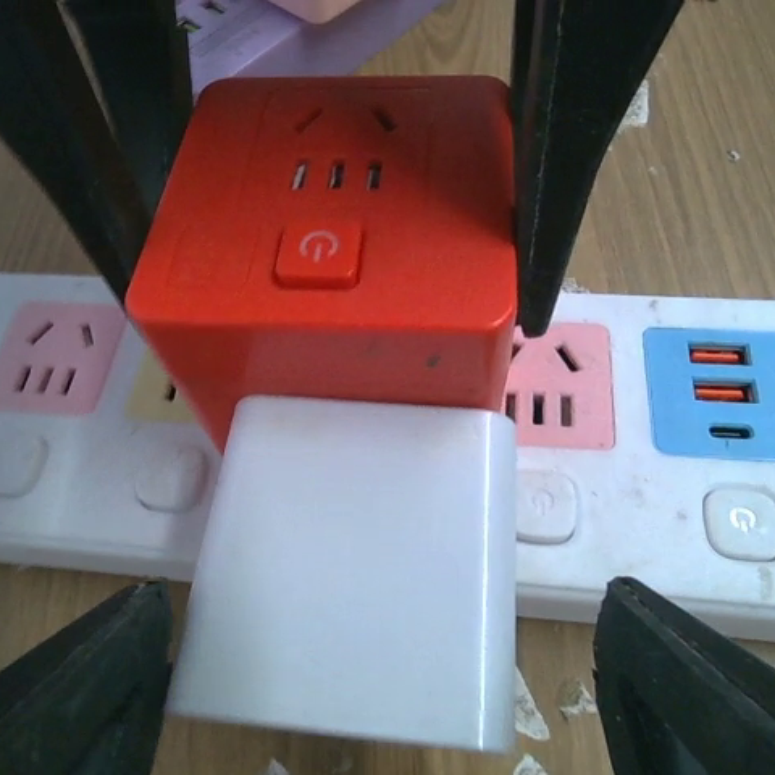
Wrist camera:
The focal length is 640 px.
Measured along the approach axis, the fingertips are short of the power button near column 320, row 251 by 22 millimeters.
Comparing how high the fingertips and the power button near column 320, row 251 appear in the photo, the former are lower.
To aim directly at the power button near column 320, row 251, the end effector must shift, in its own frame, up.
